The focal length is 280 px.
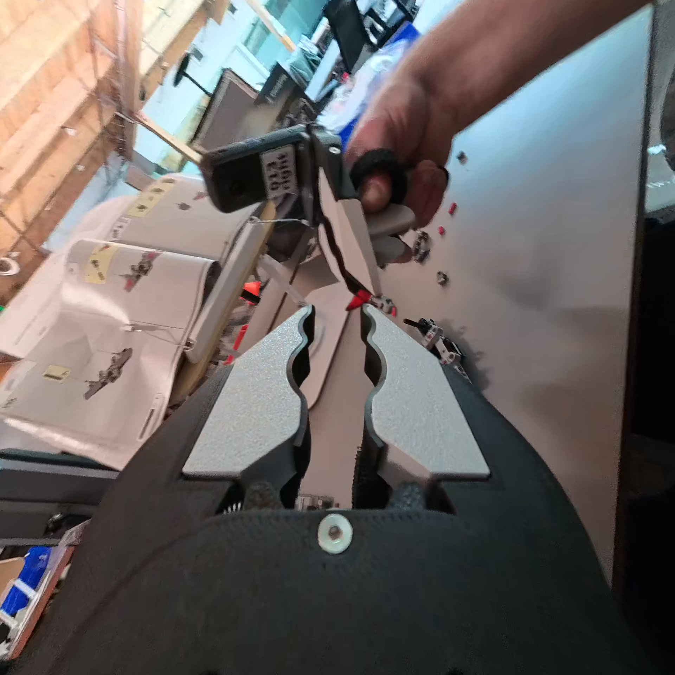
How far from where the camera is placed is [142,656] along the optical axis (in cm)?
3.7

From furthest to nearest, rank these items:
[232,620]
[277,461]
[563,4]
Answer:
1. [563,4]
2. [277,461]
3. [232,620]

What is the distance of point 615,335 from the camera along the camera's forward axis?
0.606ft

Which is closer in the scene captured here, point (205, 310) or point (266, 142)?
point (266, 142)

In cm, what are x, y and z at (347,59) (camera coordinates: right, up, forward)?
(6.9, 191.6, 195.5)

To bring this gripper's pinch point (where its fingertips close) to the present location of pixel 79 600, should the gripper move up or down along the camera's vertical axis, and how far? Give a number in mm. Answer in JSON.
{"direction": "down", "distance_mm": 57}

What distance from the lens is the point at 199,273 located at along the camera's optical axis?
33.6 centimetres

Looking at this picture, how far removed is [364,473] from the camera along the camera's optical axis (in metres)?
0.275

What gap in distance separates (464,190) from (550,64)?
0.162 m

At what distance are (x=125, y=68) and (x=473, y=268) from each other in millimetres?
7302

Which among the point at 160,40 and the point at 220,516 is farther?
the point at 160,40

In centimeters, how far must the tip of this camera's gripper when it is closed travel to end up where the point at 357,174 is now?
10.0

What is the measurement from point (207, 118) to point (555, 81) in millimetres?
950

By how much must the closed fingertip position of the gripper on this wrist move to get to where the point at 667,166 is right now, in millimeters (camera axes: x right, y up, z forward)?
(851, 426, 579)

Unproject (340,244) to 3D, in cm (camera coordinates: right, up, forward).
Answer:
(0.2, 6.0, 18.3)

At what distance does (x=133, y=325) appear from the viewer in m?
0.343

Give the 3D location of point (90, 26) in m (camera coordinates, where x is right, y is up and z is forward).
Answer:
(-3.489, 4.391, 3.995)

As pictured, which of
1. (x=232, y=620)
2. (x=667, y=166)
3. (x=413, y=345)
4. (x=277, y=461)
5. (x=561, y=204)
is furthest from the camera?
(x=667, y=166)

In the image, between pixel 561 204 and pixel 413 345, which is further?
pixel 561 204

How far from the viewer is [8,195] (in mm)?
4425

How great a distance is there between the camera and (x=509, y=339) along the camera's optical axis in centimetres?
23.5

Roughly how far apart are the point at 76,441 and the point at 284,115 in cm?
78.9

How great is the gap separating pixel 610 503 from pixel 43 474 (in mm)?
903

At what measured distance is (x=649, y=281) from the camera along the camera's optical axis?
20.7cm

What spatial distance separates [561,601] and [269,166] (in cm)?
28.1

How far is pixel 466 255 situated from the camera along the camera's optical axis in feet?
1.018

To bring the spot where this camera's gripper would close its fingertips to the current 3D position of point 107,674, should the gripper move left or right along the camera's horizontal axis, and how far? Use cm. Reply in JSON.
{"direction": "left", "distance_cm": 2.9}
